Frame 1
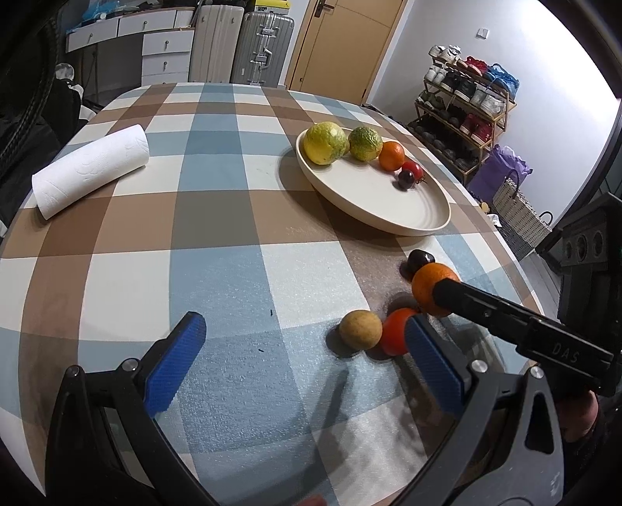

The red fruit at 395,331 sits 13.1 cm from the camera.
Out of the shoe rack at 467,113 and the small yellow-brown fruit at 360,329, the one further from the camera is the shoe rack.
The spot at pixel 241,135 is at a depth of 27.7 cm.
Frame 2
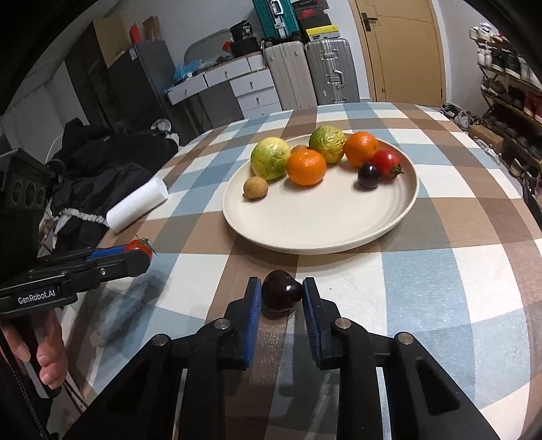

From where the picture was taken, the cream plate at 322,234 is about 17.3 cm away.
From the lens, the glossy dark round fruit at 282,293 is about 12.2 cm away.
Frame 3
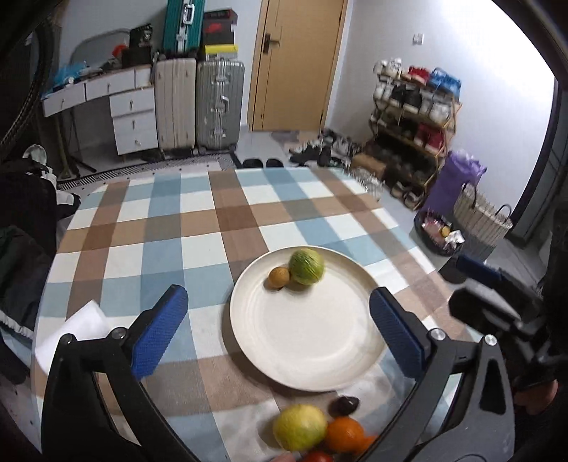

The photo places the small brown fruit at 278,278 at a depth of 26.5 cm.
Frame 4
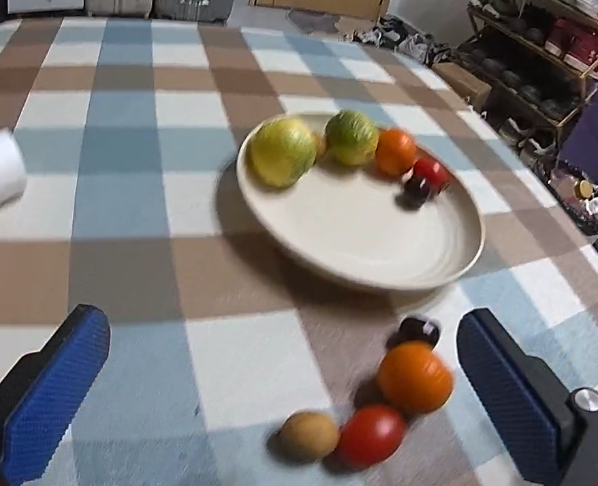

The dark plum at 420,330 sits 23.7 cm from the camera.
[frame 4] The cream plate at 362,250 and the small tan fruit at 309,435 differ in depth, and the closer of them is the small tan fruit.
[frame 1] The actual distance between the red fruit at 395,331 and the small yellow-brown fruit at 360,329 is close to 2.4 cm.
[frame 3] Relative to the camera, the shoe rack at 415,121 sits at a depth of 125.8 cm.
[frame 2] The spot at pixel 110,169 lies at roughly 50.4 cm from the camera.
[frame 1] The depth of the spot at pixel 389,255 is 20.6 cm.
